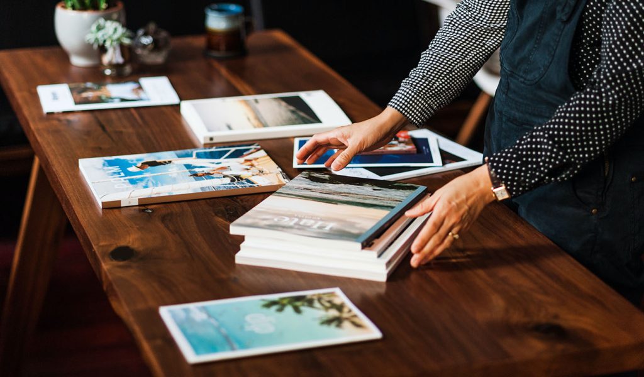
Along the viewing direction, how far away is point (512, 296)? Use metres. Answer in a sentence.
Point (512, 296) has a depth from the camera of 1.75 meters.
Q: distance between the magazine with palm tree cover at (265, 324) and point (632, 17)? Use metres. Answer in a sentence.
From the magazine with palm tree cover at (265, 324) to point (632, 17) it is 0.67 meters.
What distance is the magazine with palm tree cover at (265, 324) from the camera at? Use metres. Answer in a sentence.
The estimated depth of the magazine with palm tree cover at (265, 324) from the camera is 1.65 meters.
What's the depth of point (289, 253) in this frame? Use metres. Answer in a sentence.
Looking through the camera, point (289, 253) is about 1.79 meters away.
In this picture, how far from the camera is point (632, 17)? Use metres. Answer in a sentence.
Point (632, 17) appears at a camera distance of 1.74 meters.
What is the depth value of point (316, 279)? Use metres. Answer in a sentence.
Along the camera's viewing axis, point (316, 279) is 1.77 meters out.
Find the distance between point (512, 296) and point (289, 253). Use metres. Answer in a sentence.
The distance separating point (512, 296) and point (289, 253) is roughly 0.33 meters.
